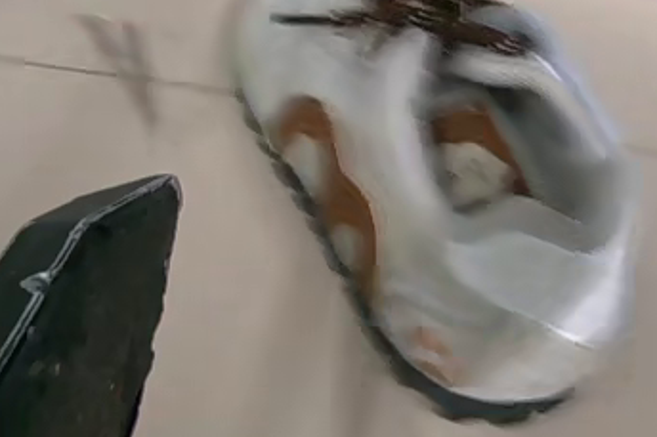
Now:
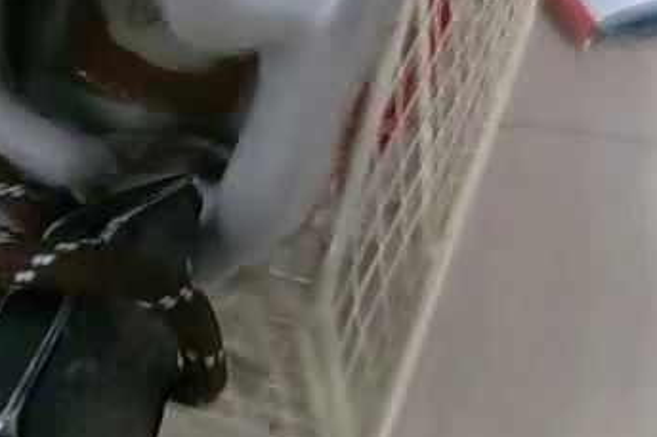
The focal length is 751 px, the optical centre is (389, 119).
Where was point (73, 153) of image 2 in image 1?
moved
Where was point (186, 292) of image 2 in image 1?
on the gripper
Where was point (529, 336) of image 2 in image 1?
out of view
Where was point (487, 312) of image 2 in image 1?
out of view
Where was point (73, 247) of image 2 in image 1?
on the gripper
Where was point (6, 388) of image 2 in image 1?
on the gripper
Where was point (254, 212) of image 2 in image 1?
moved
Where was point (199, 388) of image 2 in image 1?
on the gripper
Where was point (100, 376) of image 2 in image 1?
on the gripper
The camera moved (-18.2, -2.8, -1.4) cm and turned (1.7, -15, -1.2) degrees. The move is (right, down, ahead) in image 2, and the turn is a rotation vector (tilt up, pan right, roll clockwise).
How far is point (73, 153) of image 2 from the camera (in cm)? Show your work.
Same point in image 1: it moved, so can't triangulate
Depth ≈ 8.8 cm
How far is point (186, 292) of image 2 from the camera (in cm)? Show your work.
Same point in image 1: it moves with the camera, so can't triangulate
Depth ≈ 8.7 cm
